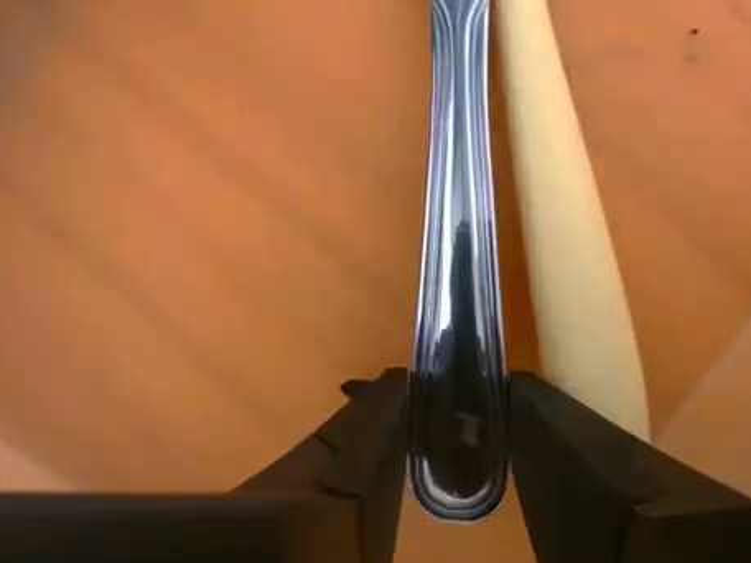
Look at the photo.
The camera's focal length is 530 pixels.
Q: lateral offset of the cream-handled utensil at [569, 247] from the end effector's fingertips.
0.7 inches right
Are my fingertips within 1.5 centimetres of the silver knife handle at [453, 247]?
no
